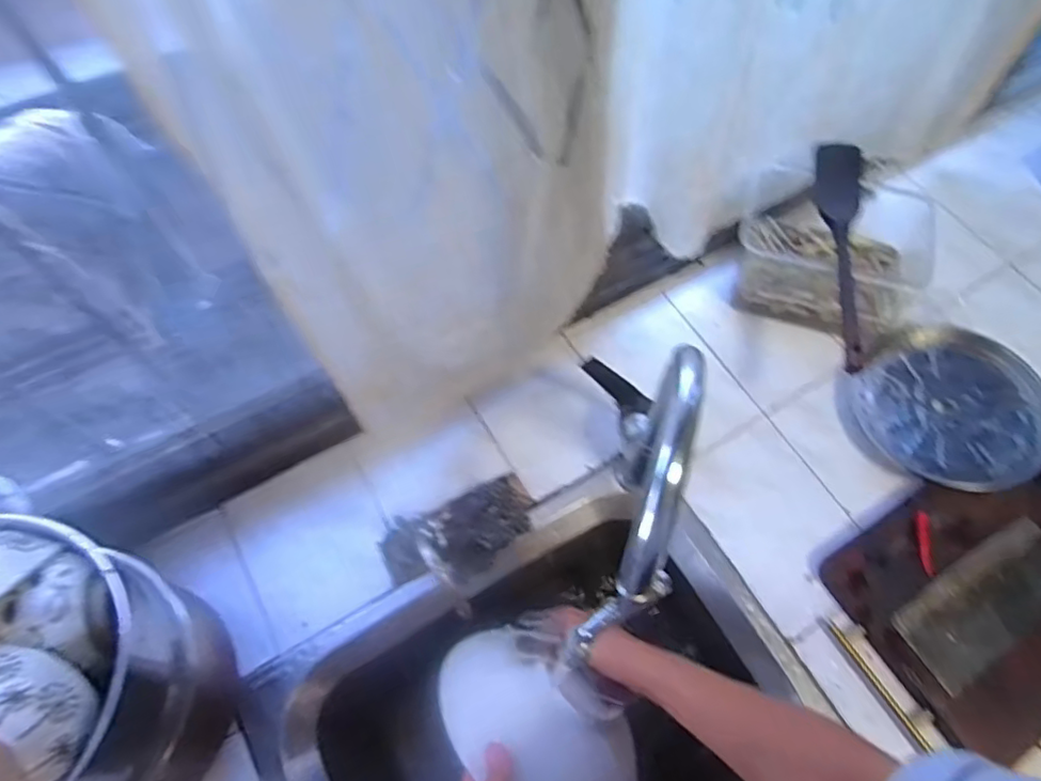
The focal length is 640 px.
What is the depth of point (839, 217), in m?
0.703
